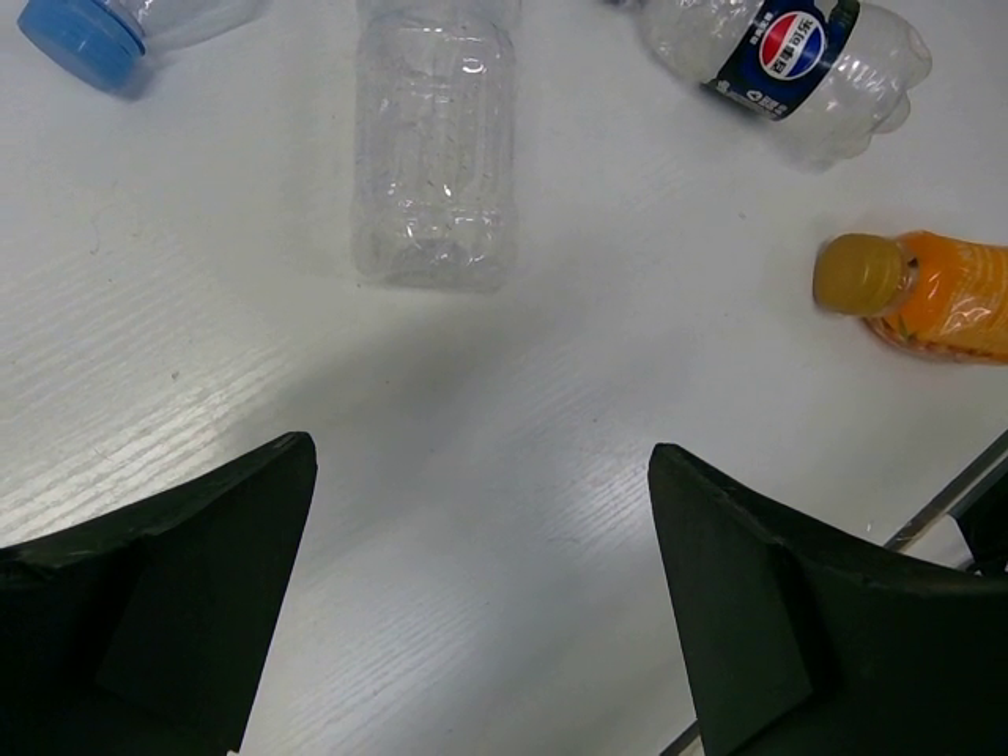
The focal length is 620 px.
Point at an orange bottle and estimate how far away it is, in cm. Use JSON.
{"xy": [930, 292], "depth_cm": 29.5}
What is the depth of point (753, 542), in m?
0.09
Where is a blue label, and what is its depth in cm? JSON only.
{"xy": [793, 46], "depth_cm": 26.7}
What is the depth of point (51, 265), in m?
0.22
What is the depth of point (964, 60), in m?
0.37
